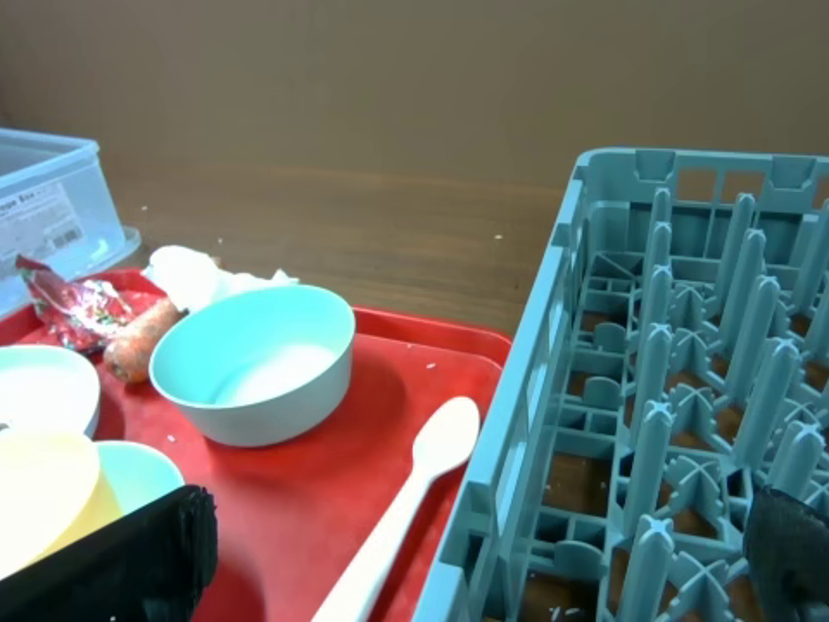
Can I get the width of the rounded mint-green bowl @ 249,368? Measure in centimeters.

10.9 cm.

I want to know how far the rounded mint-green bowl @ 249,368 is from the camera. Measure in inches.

14.9 in.

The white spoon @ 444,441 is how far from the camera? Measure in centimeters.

30.8 cm.

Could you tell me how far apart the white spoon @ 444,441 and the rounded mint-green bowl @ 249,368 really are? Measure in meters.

0.157 m.

